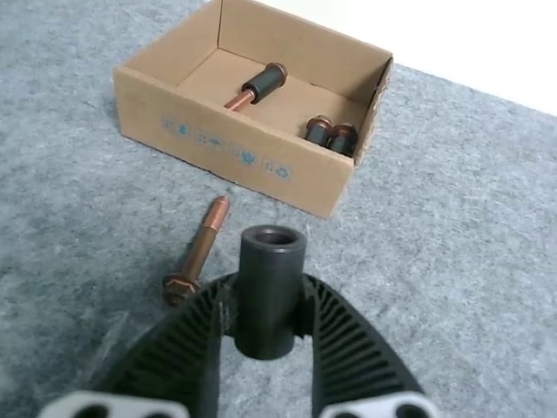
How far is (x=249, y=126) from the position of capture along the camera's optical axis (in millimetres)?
222

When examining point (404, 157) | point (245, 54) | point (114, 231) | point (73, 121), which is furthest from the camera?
point (245, 54)

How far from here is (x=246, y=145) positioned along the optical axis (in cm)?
23.2

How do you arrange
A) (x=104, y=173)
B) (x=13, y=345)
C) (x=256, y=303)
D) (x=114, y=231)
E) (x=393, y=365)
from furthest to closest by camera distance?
(x=104, y=173) → (x=114, y=231) → (x=13, y=345) → (x=256, y=303) → (x=393, y=365)

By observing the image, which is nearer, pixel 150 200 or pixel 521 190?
pixel 150 200

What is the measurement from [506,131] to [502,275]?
178 millimetres

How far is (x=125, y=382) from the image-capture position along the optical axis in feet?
0.25

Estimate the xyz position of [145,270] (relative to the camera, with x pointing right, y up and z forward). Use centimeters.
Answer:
(-7.5, -3.2, 20.7)

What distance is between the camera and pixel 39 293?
188 millimetres

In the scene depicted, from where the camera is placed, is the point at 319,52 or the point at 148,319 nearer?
the point at 148,319

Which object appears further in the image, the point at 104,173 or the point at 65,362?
the point at 104,173

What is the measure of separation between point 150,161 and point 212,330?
0.603ft

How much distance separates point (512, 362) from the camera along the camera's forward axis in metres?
0.22

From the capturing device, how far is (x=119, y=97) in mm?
239

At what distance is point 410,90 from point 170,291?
12.11 inches

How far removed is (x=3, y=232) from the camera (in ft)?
0.67

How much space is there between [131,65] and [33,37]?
0.471ft

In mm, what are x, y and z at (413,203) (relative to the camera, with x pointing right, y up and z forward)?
(90, 5, 282)

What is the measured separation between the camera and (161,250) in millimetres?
216

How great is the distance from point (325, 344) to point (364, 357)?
0.034ft

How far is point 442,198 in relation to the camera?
0.29 meters

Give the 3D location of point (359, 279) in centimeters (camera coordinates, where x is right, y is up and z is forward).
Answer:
(4.2, -4.1, 23.1)

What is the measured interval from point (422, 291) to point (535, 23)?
29.3cm
